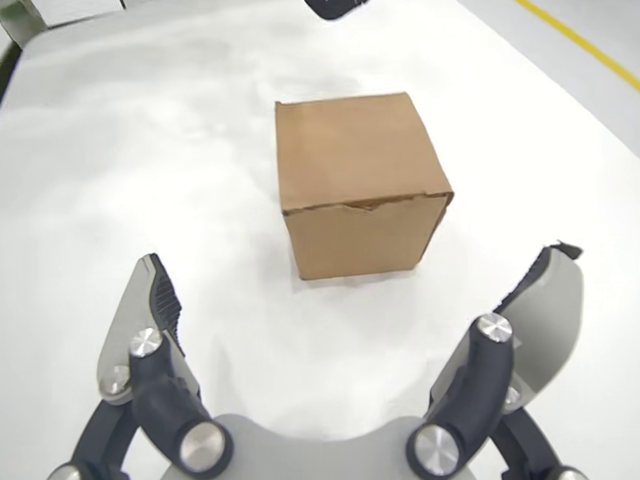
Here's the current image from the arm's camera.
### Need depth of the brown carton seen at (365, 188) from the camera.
Depth: 150 millimetres.

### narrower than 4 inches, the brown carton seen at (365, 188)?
yes

